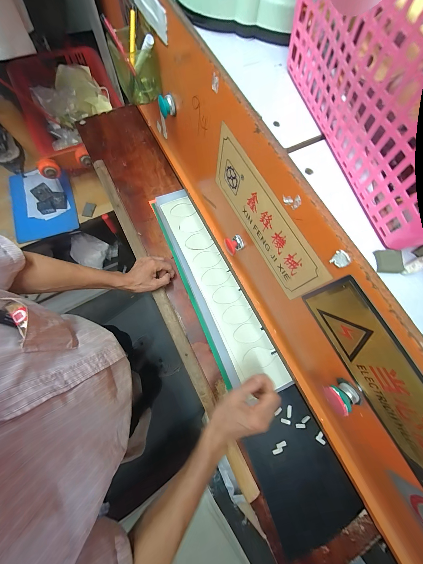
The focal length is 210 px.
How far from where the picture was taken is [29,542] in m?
0.178

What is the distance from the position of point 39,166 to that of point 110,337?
0.715 metres

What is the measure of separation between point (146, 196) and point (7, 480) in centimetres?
65.5

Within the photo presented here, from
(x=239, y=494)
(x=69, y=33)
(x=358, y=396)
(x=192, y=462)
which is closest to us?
(x=358, y=396)

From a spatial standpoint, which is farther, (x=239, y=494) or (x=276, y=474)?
(x=239, y=494)

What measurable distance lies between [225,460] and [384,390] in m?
0.777

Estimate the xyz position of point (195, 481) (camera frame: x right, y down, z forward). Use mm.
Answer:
(-24, 311, 332)

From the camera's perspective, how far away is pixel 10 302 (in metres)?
0.281

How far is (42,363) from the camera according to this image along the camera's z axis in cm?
26.1

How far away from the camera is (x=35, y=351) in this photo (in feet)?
0.869

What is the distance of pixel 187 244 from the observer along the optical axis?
58.3 centimetres

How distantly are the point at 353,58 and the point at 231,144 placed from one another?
0.537ft

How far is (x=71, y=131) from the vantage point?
88.8 cm

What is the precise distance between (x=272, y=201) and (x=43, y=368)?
1.167ft

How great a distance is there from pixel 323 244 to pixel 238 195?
183 millimetres

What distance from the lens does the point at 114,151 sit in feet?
2.352

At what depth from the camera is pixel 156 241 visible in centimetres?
63.2

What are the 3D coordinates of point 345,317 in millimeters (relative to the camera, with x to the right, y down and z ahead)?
(160, 42, 256)

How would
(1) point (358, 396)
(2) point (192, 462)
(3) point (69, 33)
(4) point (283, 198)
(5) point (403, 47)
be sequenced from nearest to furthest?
(5) point (403, 47), (4) point (283, 198), (1) point (358, 396), (2) point (192, 462), (3) point (69, 33)

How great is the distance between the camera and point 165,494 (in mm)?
337

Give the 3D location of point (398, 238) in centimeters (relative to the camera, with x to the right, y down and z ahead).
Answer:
(18.3, -4.2, 20.9)

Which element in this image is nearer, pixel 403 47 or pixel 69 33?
pixel 403 47

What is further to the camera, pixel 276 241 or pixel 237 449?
pixel 237 449
